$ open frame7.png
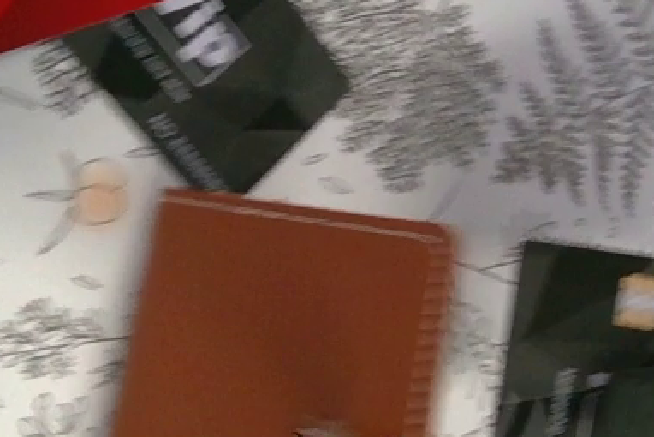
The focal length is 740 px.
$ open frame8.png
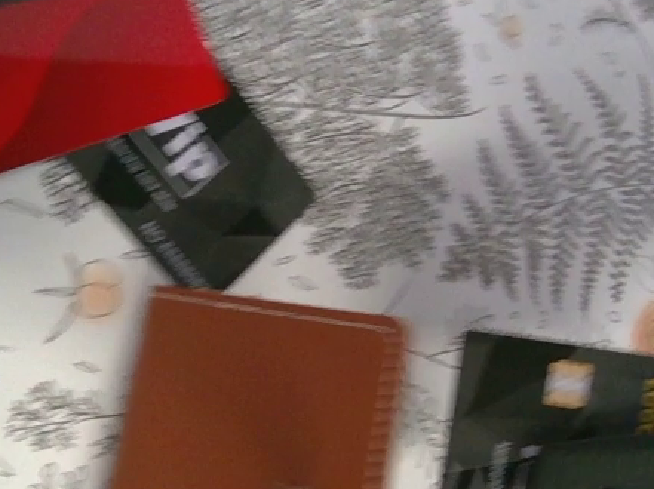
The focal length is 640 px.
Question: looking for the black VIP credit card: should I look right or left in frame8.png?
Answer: Left

